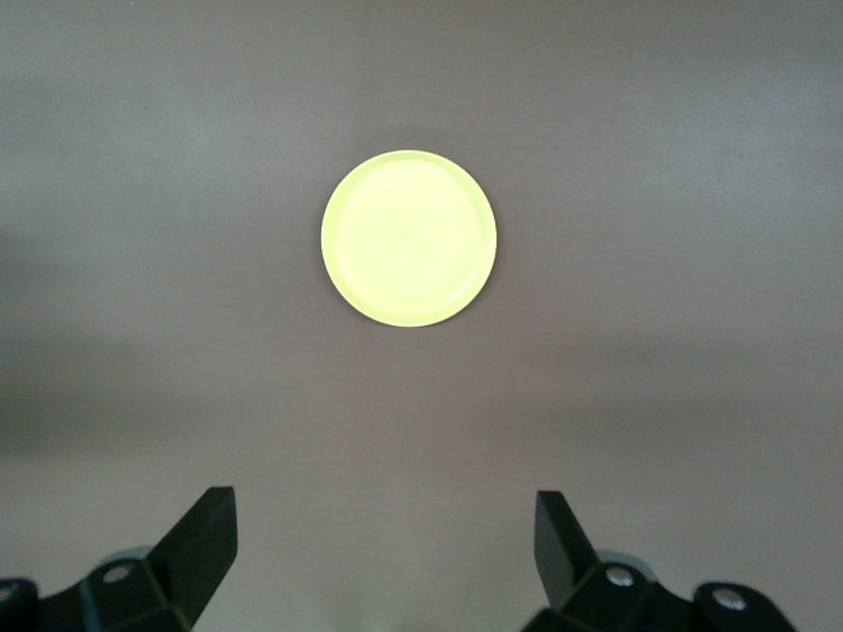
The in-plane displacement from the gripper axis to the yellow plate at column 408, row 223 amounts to 2 millimeters left and 116 millimeters up.
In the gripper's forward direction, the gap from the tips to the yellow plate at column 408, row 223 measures 397 millimeters.
